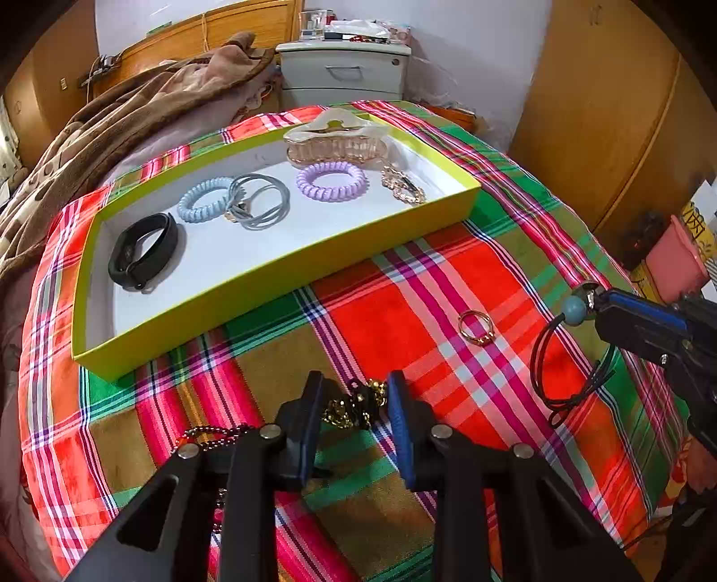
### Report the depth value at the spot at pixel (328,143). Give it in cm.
19.6 centimetres

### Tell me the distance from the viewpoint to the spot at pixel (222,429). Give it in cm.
11.0 centimetres

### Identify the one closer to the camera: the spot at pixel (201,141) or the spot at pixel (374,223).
The spot at pixel (374,223)

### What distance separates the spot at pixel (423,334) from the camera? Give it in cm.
14.2 centimetres

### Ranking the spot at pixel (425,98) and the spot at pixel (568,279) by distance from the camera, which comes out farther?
The spot at pixel (425,98)

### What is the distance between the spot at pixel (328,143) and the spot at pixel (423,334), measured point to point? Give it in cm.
16.8 centimetres

